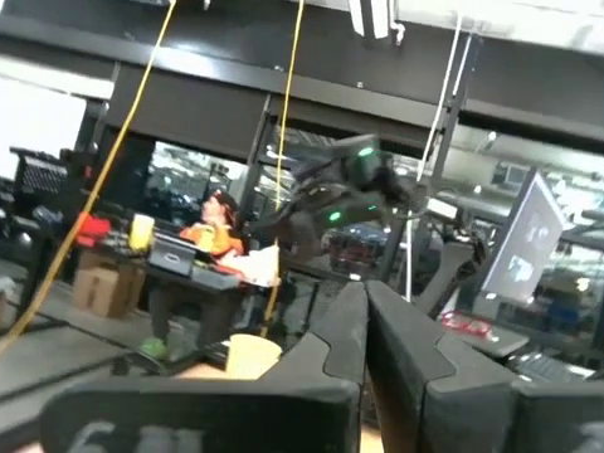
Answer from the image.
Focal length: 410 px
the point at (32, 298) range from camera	8.8 ft
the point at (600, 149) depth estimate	9.8 ft
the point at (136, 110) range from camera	11.9 ft
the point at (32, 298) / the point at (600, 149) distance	13.7 ft
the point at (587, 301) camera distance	10.1 ft
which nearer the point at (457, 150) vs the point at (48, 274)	the point at (48, 274)
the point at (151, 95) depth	11.9 ft
